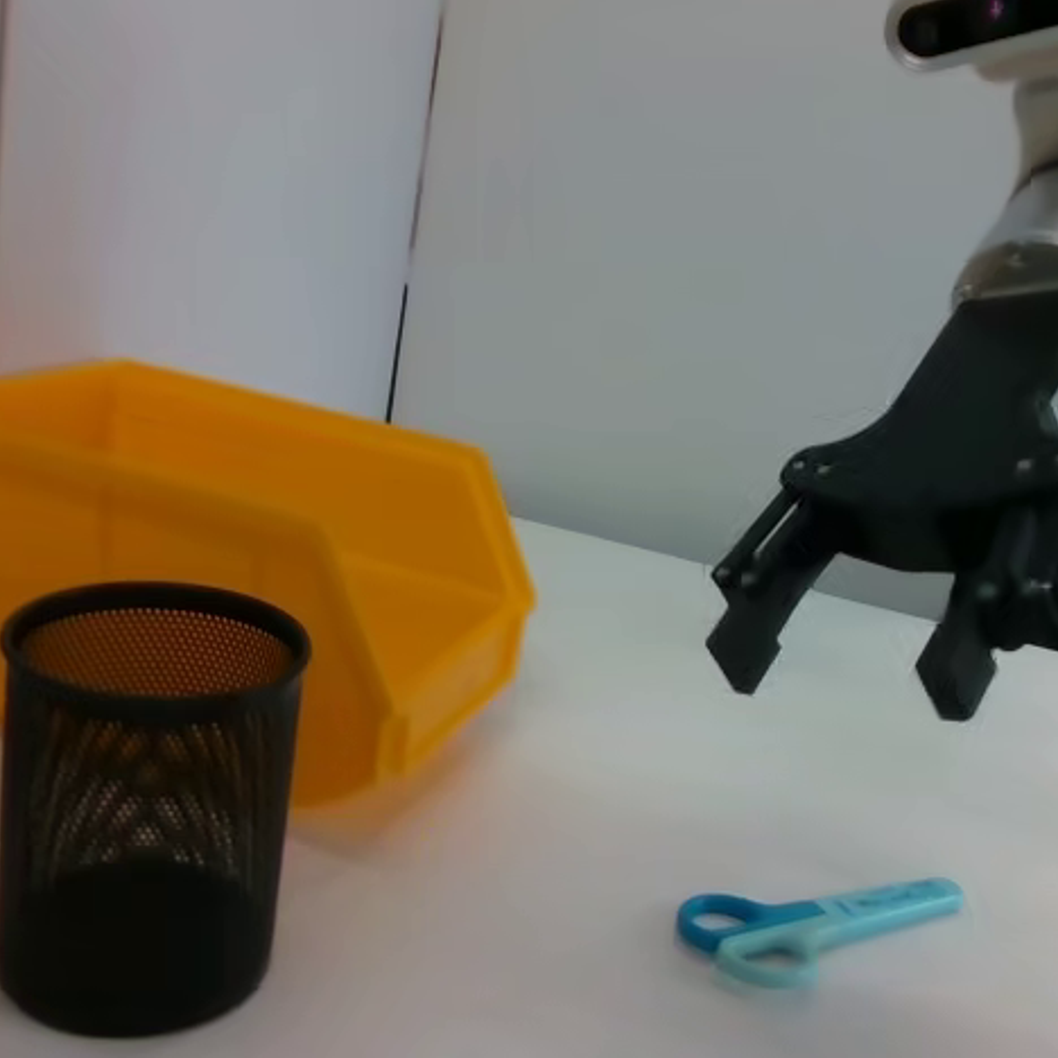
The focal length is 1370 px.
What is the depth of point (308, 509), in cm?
60.5
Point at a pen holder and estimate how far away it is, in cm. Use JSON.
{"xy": [152, 833], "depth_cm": 36.7}
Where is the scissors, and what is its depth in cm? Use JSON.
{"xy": [812, 925], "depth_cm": 47.7}
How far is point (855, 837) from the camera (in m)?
0.563
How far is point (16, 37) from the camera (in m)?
0.527
